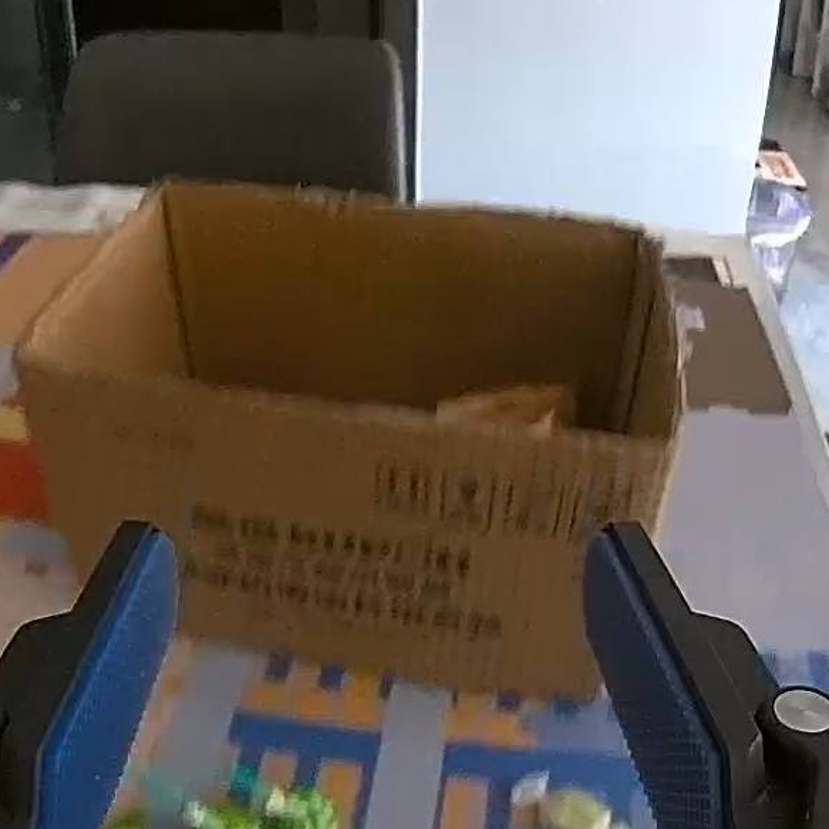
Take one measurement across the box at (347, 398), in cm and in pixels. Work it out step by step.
Actual size ≈ 20.3 cm
Edge pixels: (321, 662), (367, 199)
Size in the image = √((367 - 321)² + (662 - 199)²) = 465 px
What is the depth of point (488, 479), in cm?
26.8
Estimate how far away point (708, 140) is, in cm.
141.4
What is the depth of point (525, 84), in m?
1.43
